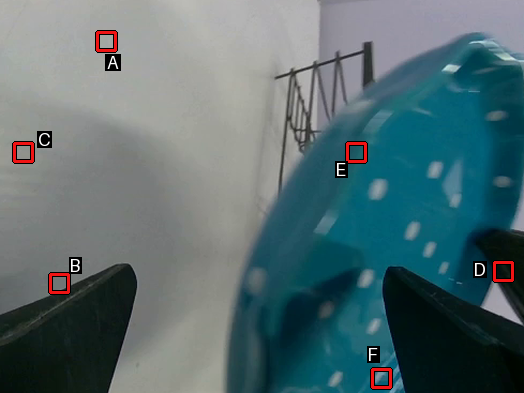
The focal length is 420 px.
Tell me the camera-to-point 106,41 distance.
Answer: 8.3 in.
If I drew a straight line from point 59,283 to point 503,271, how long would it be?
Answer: 8.7 in.
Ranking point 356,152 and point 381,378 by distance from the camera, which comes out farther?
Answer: Point 381,378.
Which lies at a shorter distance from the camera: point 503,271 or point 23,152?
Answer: Point 23,152.
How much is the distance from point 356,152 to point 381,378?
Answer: 5.1 in.
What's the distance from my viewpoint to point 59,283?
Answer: 7.0 in.
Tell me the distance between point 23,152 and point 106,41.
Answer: 3.1 in.
